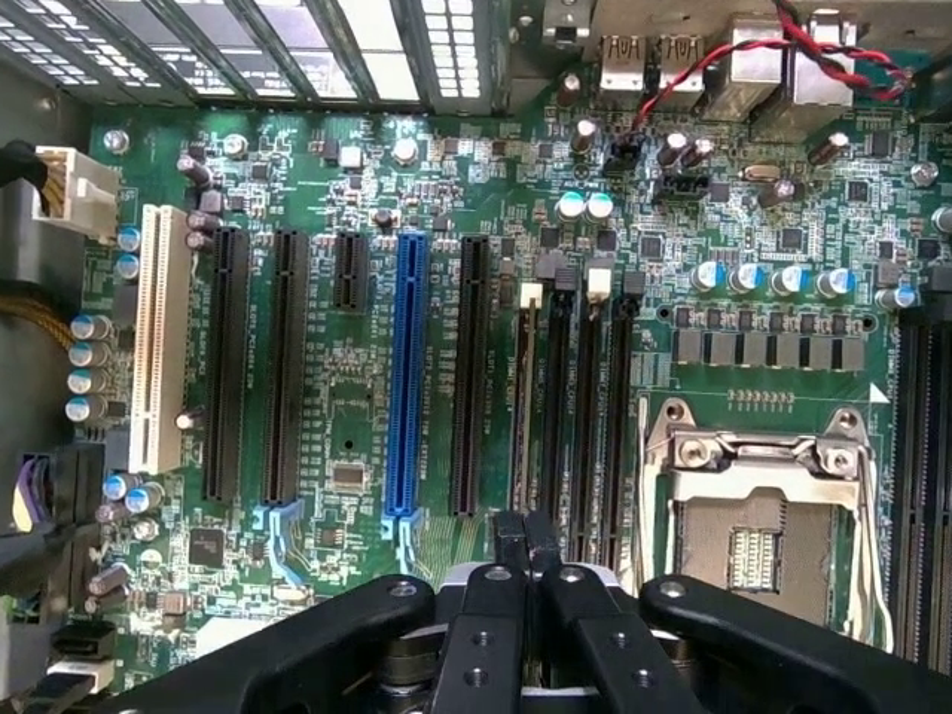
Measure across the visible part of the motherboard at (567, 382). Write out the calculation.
True size ≈ 26.9 cm
Edges: (76, 400), (898, 370)
Size in pixels = √((898 − 76)² + (400 − 370)²) = 823 px
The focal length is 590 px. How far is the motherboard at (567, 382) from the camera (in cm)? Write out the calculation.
Distance = focal length × true size / size in pixels = 590 × 26.9 / 823 = 19.3 cm
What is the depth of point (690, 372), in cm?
19.1
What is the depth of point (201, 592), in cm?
19.7
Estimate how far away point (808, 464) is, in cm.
18.7
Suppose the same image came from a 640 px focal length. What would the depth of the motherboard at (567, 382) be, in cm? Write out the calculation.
Distance = focal length × true size / size in pixels = 640 × 26.9 / 823 = 20.9 cm
